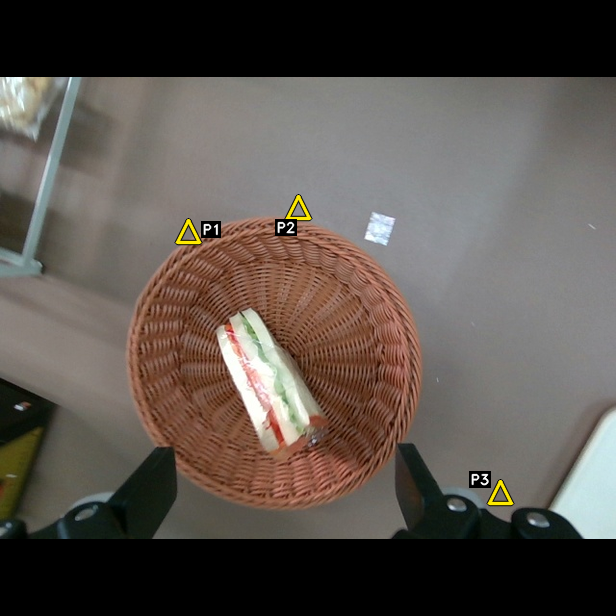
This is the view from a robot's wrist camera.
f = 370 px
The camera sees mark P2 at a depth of forty centimetres.
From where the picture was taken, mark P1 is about forty-two centimetres away.
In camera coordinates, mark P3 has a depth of forty-two centimetres.
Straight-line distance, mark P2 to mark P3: thirty-nine centimetres.
